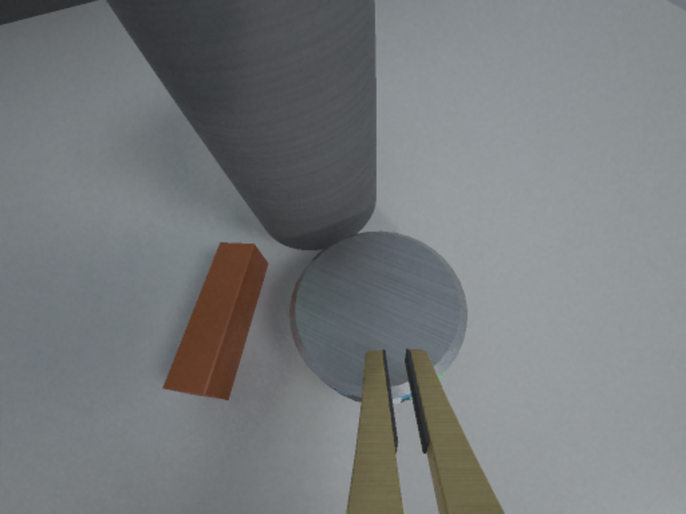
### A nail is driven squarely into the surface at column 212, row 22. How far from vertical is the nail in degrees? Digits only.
89

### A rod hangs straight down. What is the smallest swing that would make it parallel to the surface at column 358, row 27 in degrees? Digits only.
2

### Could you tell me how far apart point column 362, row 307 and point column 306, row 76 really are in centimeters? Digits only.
9.7

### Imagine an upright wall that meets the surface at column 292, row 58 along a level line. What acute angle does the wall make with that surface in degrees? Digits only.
2

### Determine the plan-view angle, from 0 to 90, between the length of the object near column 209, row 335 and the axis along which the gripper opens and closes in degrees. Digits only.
81

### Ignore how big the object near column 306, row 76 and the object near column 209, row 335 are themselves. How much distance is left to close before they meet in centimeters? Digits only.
1.5

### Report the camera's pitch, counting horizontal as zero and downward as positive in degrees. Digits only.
59

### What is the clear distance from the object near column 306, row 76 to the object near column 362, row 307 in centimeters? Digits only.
1.6

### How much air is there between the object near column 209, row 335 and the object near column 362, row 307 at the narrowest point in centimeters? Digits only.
3.3

